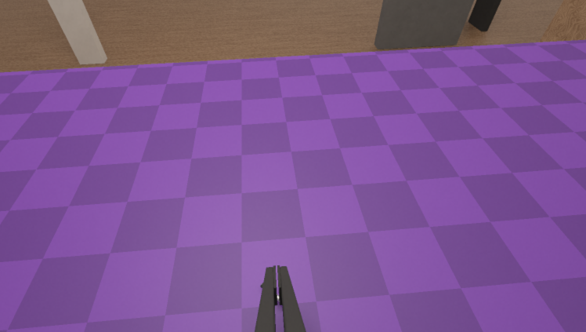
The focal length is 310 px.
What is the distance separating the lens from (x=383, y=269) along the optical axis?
0.18 m

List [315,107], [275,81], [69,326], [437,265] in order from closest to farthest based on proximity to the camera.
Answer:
[69,326], [437,265], [315,107], [275,81]

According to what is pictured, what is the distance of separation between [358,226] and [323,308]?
58 mm

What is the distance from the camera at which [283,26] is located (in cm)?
272.3

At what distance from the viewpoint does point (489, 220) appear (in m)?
0.20

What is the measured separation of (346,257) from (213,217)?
89mm

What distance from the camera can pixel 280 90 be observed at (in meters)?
0.31

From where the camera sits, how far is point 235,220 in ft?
0.65

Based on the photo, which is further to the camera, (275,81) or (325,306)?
(275,81)

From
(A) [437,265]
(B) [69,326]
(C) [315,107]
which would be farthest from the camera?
(C) [315,107]

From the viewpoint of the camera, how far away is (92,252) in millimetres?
180

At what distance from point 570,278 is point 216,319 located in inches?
7.69

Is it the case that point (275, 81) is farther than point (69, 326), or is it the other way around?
point (275, 81)

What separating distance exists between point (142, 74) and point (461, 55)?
1.201 ft

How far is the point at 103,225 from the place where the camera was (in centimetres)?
19.4

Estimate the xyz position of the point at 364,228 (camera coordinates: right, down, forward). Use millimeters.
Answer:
(45, 40, 197)

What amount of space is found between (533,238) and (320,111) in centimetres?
18.0

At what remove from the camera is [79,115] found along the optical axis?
0.28 metres

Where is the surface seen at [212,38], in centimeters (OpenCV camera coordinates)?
(-67.0, -105.3, 253.2)

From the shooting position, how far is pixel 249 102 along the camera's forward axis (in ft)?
0.98

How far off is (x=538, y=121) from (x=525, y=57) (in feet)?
0.43

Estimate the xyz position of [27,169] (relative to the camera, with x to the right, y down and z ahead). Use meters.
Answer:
(-0.207, 0.003, 0.228)
